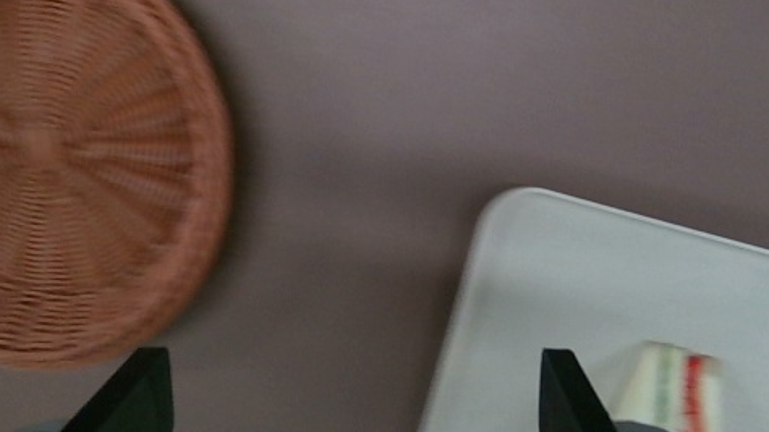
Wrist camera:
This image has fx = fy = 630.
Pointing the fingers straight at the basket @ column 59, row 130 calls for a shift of 228mm to the left and 25mm up.
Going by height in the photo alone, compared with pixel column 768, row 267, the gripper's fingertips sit lower.
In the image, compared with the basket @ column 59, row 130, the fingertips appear lower.
